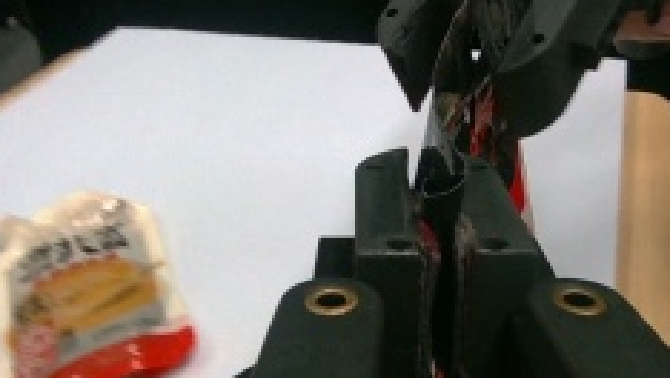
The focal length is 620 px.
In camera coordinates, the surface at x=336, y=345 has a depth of 2.6 in.
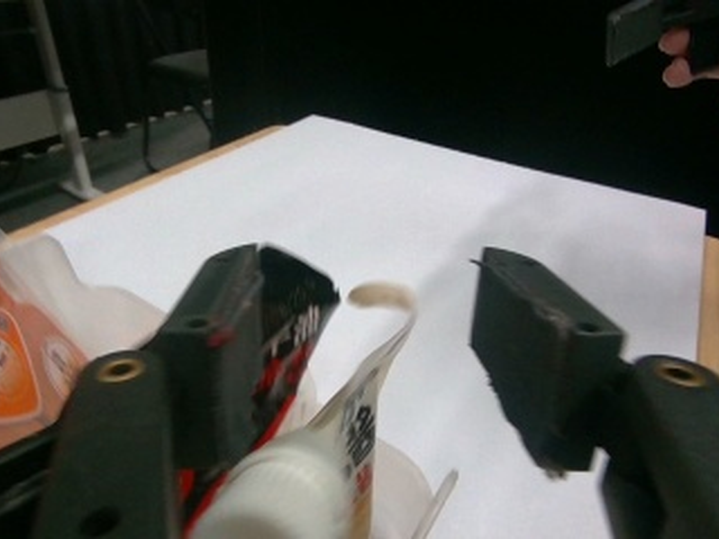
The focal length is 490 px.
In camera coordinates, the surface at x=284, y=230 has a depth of 17.6 in.
